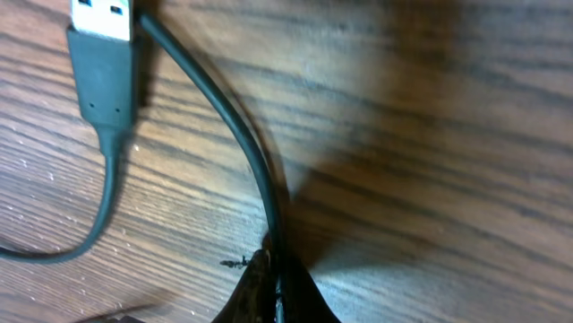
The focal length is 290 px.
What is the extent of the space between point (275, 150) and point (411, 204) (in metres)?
0.037

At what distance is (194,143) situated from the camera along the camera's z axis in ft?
0.274

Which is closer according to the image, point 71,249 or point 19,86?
point 19,86

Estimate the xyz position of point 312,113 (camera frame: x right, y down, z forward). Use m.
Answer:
(0.007, -0.011, 0.071)

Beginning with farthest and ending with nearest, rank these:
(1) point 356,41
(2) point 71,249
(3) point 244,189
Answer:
1. (2) point 71,249
2. (3) point 244,189
3. (1) point 356,41

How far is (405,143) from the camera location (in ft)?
0.221

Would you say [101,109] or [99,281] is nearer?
[101,109]

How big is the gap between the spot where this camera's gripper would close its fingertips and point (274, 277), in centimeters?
1.5

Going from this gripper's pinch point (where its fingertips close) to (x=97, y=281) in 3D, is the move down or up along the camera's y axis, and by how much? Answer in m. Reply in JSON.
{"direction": "down", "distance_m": 0.020}

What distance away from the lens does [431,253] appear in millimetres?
78

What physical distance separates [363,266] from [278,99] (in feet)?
0.178

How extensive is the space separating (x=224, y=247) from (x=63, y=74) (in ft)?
0.239

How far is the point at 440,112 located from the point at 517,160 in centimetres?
1.9

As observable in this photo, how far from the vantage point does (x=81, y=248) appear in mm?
119

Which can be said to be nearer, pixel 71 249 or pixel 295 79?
pixel 295 79

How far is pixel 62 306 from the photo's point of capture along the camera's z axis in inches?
5.88

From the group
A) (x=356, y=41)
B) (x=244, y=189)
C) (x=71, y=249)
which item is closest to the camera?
(x=356, y=41)

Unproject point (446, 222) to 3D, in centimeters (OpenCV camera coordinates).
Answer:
(4.1, 1.6, 7.3)

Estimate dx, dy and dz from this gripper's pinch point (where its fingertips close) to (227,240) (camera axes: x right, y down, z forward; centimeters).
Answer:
(-1.8, -0.8, 0.1)

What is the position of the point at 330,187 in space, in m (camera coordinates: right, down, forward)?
(0.012, 0.007, 0.078)

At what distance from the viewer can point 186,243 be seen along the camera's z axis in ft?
0.336

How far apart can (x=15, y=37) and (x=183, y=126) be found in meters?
0.058

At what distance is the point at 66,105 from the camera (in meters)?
0.091

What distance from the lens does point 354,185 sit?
7.5 cm

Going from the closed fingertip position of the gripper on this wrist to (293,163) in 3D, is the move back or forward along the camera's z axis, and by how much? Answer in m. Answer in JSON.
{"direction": "back", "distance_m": 0.017}

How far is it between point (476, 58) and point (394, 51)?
1.6 centimetres

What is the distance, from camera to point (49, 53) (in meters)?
0.084
